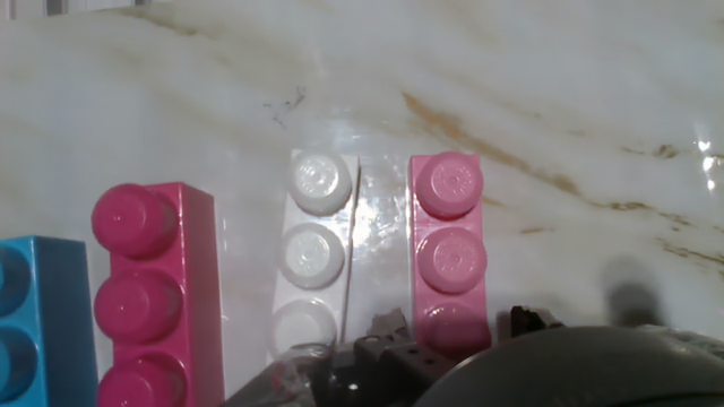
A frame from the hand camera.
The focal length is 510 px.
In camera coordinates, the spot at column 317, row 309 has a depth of 0.206 m.
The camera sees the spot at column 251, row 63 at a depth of 0.255 m.
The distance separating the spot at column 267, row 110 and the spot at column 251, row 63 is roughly 0.025 m.
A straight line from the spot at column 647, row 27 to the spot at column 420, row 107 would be 0.122 m long.
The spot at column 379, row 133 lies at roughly 0.250 m from the camera.
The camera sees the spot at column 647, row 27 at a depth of 0.258 m.
